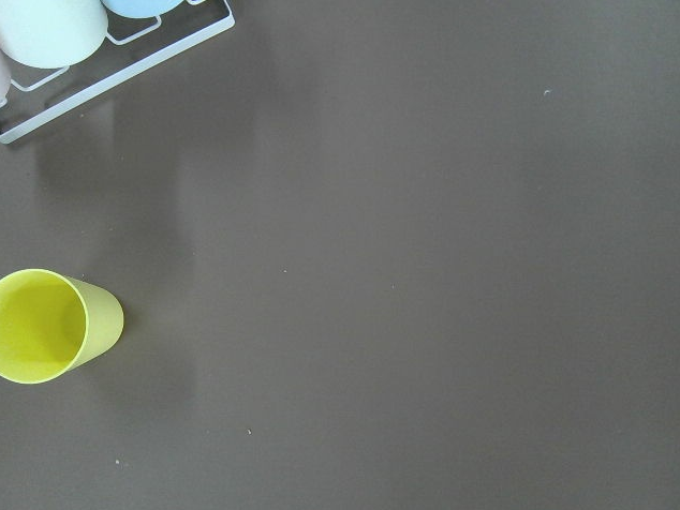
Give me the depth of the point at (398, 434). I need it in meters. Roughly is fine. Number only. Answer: 0.40
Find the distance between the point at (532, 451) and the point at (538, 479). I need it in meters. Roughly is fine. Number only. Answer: 0.02
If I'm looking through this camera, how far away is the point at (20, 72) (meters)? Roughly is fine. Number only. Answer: 0.41
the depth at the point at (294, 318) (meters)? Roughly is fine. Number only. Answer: 0.40
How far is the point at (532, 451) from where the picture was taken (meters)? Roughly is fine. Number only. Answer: 0.40
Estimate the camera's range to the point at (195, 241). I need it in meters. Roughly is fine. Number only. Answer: 0.41
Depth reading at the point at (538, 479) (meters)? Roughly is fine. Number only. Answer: 0.39
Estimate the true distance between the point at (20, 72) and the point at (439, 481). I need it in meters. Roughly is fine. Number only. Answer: 0.48
